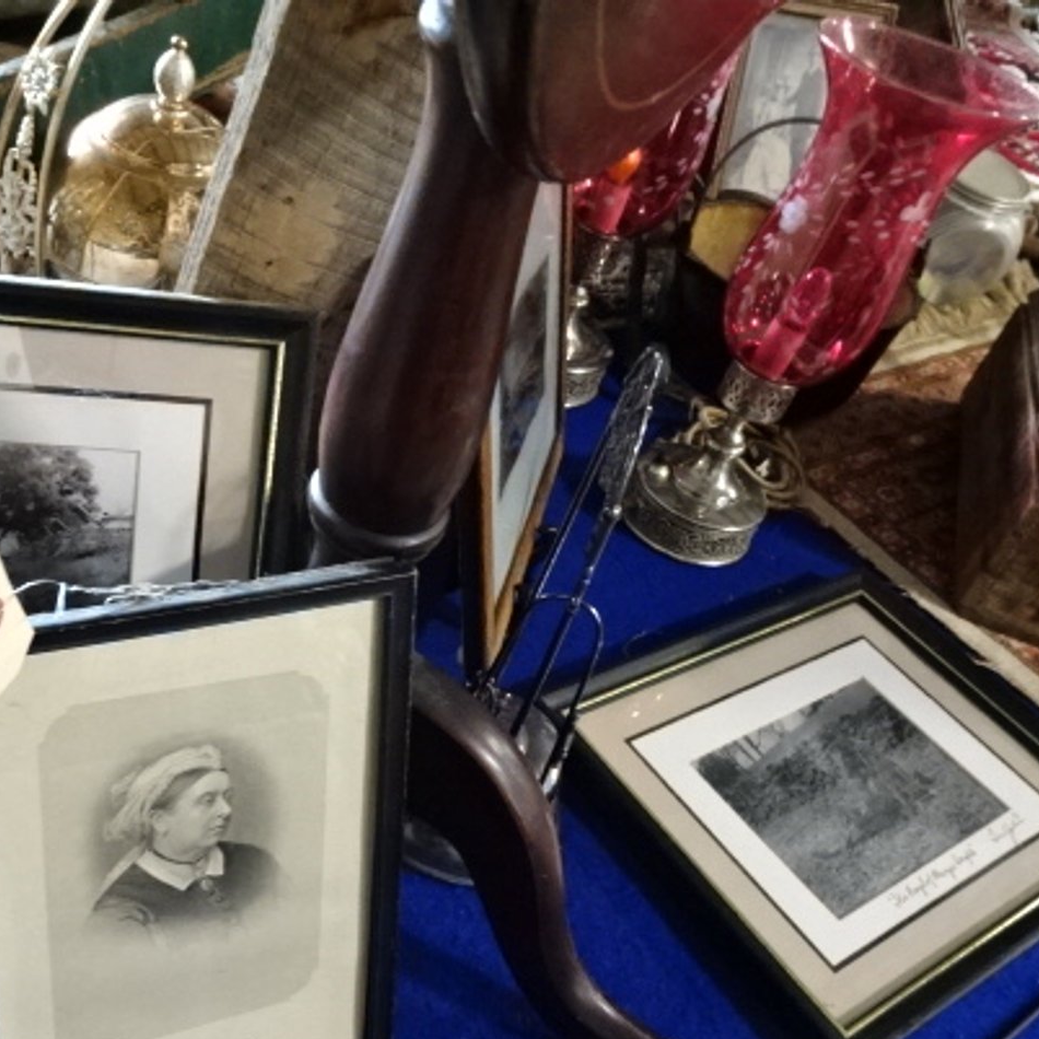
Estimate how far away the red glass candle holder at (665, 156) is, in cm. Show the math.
Opposite edges: (572, 198), (738, 60)
True span ~ 16.5 cm
Span in the image = sqrt((738 - 572)**2 + (198 - 60)**2) = 216 px
Focal length ~ 1150 px
Distance from the camera = focal length * true span / span in the image = 1150 * 16.5 / 216 = 87.8 cm
